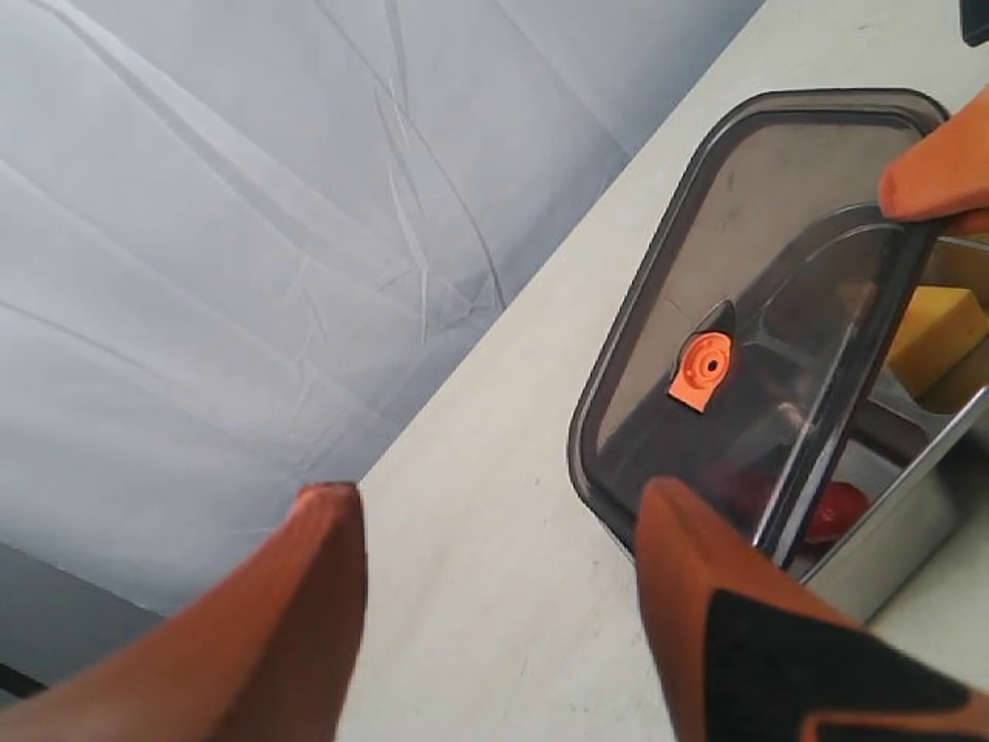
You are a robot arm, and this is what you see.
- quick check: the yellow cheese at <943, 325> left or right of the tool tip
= right
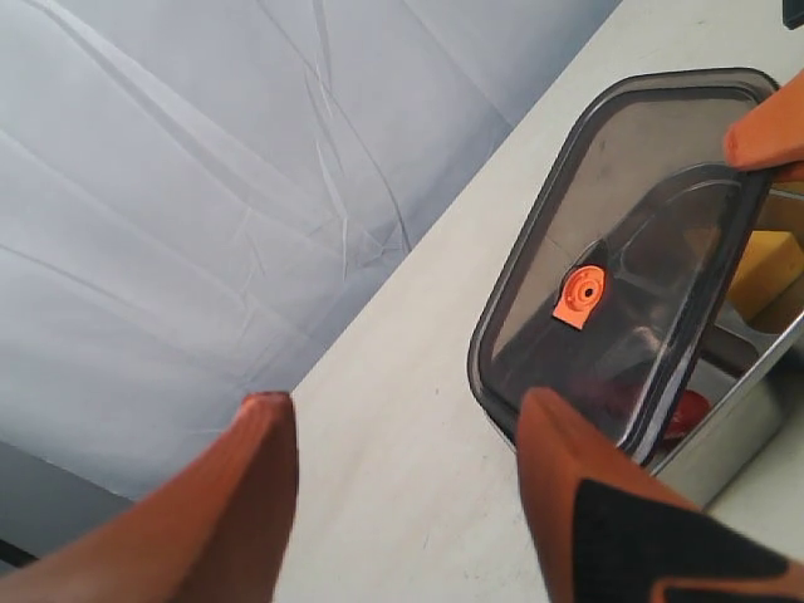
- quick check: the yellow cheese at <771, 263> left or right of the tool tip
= right
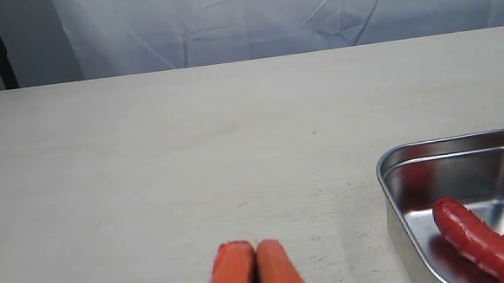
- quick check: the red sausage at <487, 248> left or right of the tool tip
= right
